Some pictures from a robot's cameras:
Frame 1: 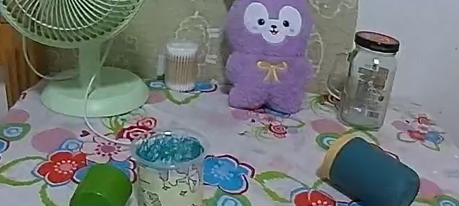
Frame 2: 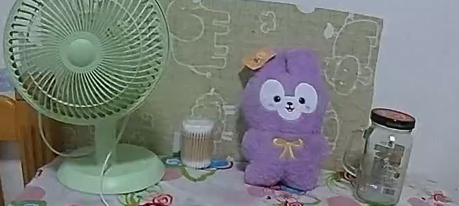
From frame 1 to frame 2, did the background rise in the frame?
No
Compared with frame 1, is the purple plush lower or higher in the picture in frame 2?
Lower
